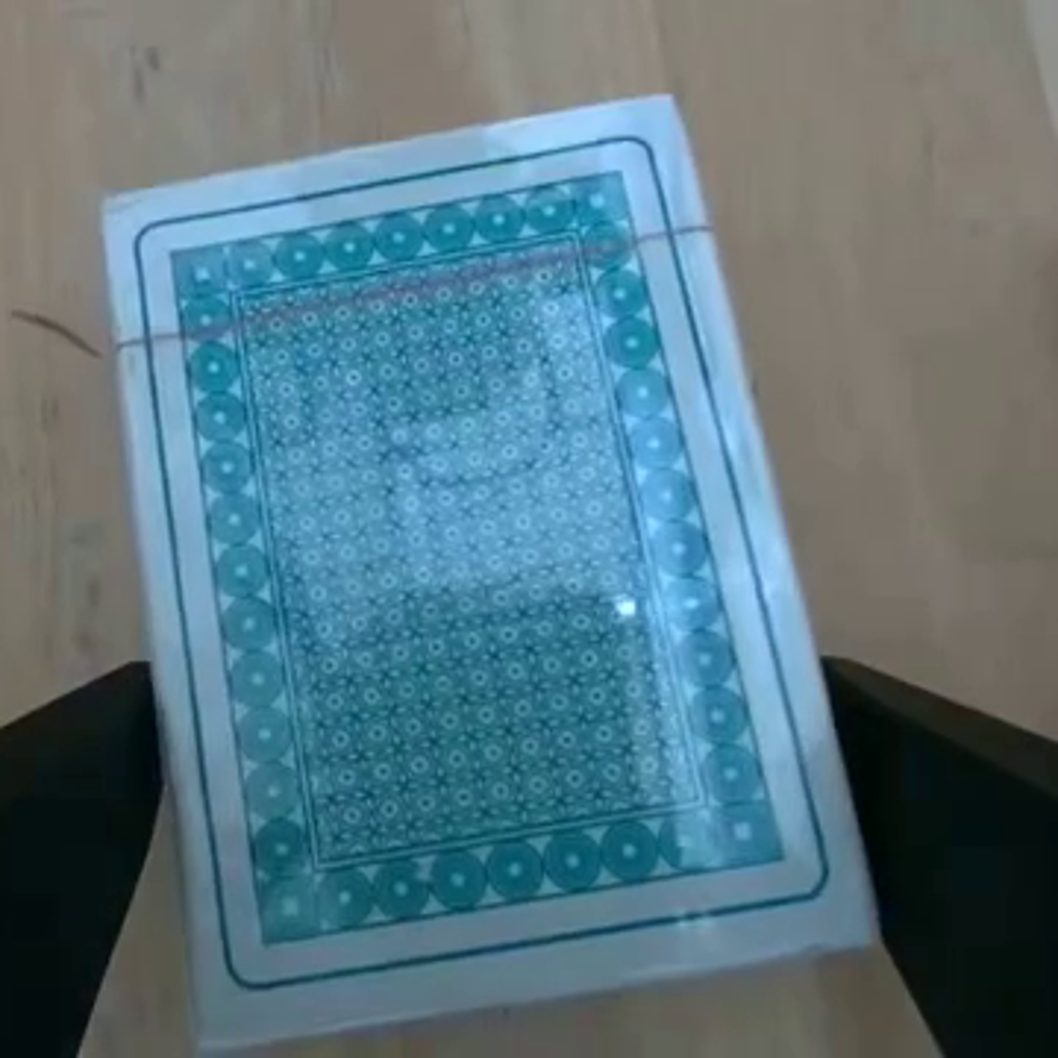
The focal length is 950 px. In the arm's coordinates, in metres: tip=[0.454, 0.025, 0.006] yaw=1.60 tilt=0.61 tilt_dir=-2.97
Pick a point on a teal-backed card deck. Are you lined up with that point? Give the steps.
Teal-backed card deck: at (474, 559)
Going straight down, the gripper lands at: (482, 696)
Gap right in the image ≈ -0.001 m
Gap up in the image ≈ 0.012 m
Image right, in the arm's axes = (cos(yaw), sin(yaw)) = (cos(1.60), sin(1.60)) = (-0.029, 1.000)
Image up, in the arm's axes = (-sin(yaw), cos(yaw)) = (-1.000, -0.029)
Move = gap right × image right + gap up × image up = -0.001 × (-0.029, 1.000) + 0.012 × (-1.000, -0.029) = (-0.012, -0.001) m
Goal = tip + move = (0.454, 0.025) + (-0.012, -0.001) = (0.442, 0.024) m
Distance to move = √((-0.012)² + (-0.001)²) = 0.012 m
Lined up (within 0.02 m)? 0.012 < 0.02, so yes
